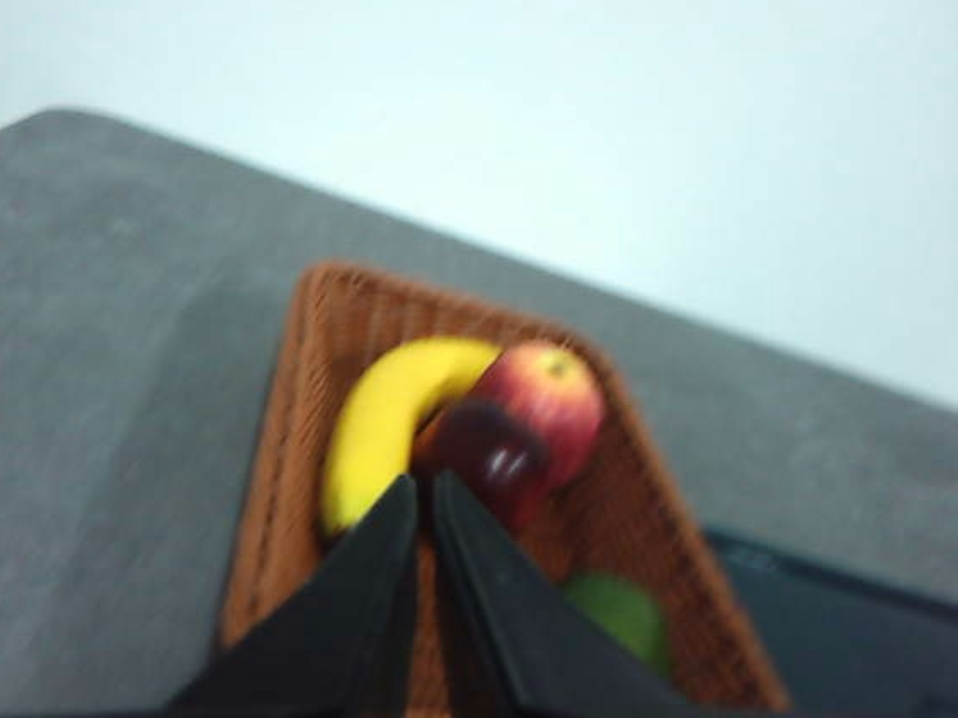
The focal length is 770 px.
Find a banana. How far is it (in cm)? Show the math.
Location: (388, 421)
Edges: (351, 391), (412, 440)
Size in pixels = sqrt((412 - 351)^2 + (440 - 391)^2) = 78 px
Real size: about 4.0 cm
Depth = focal length * real size / size in pixels = 770 * 4.0 / 78 = 39.5 cm
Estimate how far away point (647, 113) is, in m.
0.725
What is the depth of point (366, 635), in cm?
7.8
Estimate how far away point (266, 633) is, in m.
0.078
